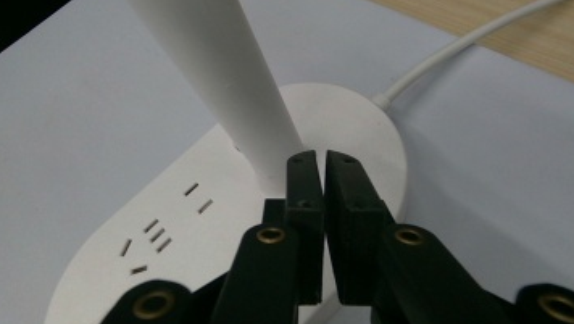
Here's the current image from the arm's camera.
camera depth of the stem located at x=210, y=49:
3.3 in
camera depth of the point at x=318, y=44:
9.0 in
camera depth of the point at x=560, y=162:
6.1 in
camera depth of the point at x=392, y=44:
8.4 in
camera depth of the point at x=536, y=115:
6.6 in
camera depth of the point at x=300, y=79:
8.6 in
